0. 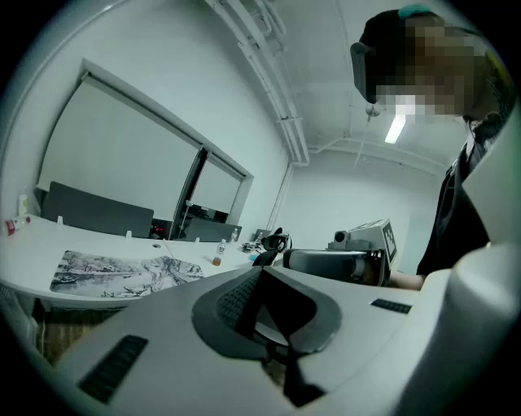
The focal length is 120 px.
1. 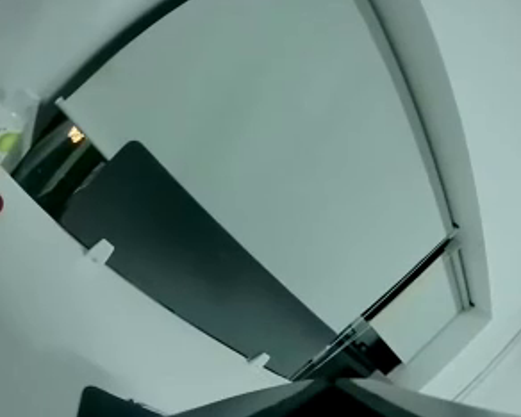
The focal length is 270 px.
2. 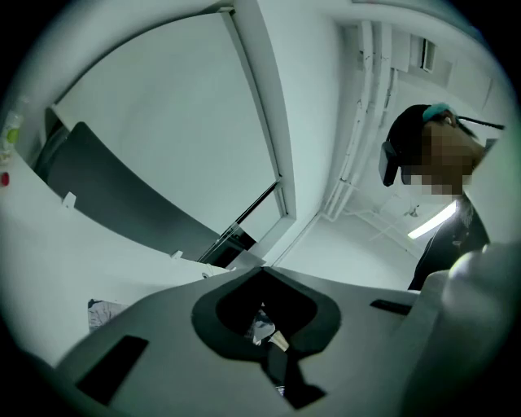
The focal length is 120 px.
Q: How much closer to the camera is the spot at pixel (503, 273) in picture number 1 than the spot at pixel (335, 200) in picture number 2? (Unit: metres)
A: 1.20 meters
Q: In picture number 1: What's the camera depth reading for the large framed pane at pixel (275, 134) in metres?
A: 0.75 meters
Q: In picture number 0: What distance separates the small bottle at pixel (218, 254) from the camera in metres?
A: 0.90 meters
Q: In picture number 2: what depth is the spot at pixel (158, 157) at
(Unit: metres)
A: 0.43 meters
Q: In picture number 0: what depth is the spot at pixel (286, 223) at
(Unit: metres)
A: 2.76 meters
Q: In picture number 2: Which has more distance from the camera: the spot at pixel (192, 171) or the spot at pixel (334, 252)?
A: the spot at pixel (334, 252)
